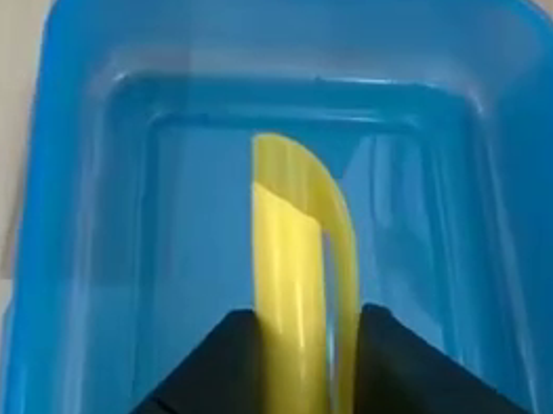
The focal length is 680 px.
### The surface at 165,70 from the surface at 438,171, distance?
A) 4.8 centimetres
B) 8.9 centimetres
B) 8.9 centimetres

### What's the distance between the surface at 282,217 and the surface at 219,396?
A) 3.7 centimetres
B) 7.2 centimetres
A) 3.7 centimetres

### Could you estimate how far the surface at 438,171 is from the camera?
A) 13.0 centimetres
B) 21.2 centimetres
B) 21.2 centimetres

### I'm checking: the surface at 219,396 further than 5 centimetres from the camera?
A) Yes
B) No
A) Yes

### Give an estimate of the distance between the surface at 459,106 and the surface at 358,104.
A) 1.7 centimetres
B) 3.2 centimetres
B) 3.2 centimetres

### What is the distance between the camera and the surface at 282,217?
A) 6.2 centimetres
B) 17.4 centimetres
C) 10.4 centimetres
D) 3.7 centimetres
C) 10.4 centimetres

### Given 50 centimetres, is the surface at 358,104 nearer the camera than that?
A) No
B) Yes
B) Yes

